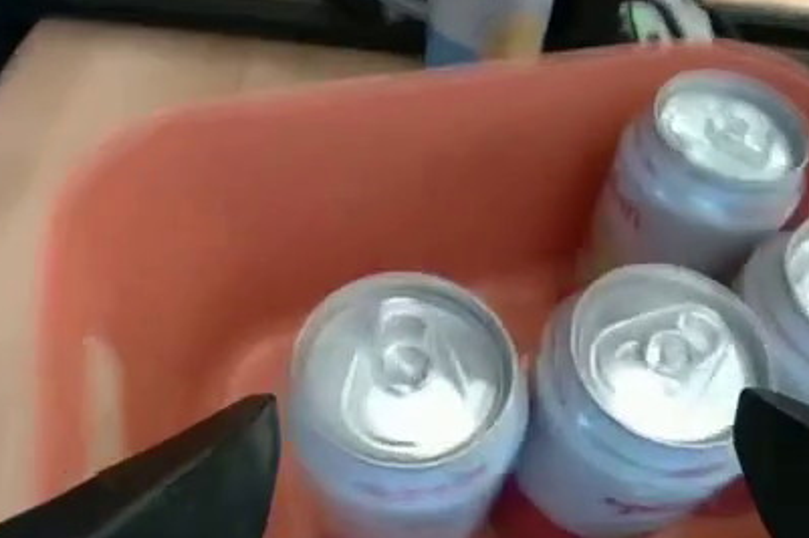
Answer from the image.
> Find how much the orange bin at (212, 198) is above or below the end effector axis, per the wrist camera. In centimeters, please. Digits only. Positive means up.
+1.4
> does the gripper need to shift right to line up with the orange bin at (212, 198)
No.
> How much does the wrist need to advance for the fingertips to be even with the orange bin at (212, 198) (centimeters)? Digits only.
14.0
